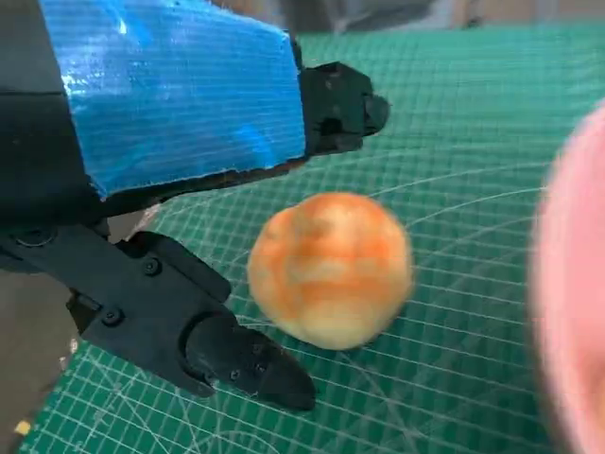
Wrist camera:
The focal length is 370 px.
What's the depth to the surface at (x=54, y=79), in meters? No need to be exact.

Its depth is about 0.05 meters.

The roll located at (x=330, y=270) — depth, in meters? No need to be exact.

Close to 0.15 meters.

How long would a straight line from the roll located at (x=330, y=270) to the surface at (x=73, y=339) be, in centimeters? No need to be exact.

I'd say 17 centimeters.

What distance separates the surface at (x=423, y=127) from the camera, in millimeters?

The depth is 244 millimeters.

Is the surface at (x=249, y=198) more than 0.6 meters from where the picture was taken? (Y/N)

N.

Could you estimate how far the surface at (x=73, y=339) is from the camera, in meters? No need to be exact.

It's 0.22 meters away.

